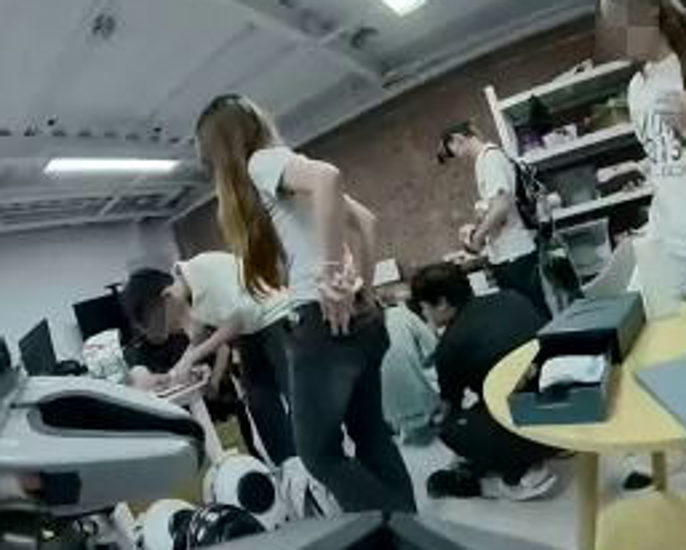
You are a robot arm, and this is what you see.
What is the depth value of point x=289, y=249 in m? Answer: 1.2 meters.
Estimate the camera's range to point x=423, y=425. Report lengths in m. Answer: 2.0 meters.
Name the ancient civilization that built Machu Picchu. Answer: The Inca civilization built Machu Picchu.
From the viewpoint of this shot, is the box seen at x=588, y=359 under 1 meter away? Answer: Yes.
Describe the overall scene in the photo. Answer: Several people are standing, bending and crouching in a busy indoor workspace with a brick wall and storage shelves. A round yellow table with an open dark box on it stands on the right, and white and black equipment fills the lower left. The view is tilted, with ceiling lights visible overhead.
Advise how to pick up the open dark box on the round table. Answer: Support its base and keep it upright.
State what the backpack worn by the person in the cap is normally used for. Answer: Carrying personal belongings.
